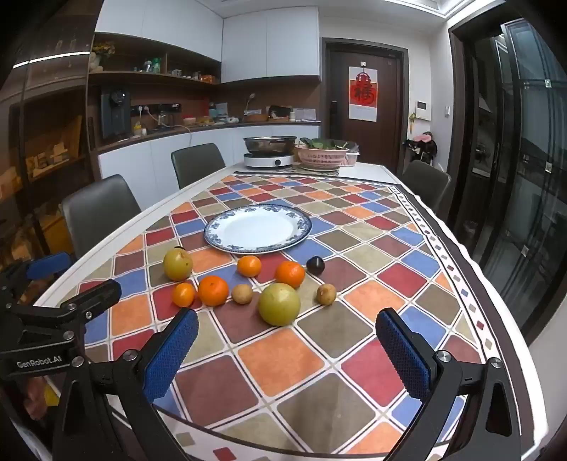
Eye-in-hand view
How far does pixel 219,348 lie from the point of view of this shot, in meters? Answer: That's 0.213 m.
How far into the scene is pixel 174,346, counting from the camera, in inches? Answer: 3.1 in or so.
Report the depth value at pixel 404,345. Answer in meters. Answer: Approximately 0.074 m.
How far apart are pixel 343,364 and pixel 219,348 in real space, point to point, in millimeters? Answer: Roughly 135 mm in a straight line.
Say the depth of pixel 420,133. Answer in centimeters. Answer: About 186.9 cm.
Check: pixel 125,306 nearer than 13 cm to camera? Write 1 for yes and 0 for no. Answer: 0
